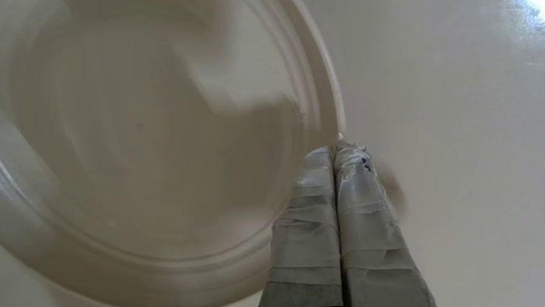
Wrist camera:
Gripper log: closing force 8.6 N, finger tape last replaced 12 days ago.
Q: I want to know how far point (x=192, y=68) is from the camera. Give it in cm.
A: approx. 17.9 cm
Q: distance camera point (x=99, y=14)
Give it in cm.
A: approx. 17.4 cm
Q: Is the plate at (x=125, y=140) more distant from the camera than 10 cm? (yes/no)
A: yes
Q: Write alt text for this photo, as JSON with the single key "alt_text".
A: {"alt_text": "Two gripper fingers wrapped in grey tape at the rim of a round cream dish on a pale surface"}
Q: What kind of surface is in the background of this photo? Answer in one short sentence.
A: It is a plain, smooth, pale surface with a slight shine.
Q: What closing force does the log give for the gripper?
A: 8.6 N
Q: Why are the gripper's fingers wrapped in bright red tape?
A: The tape on the gripper's fingers is grey, not bright red.
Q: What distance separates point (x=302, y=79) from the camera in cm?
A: approx. 17.1 cm
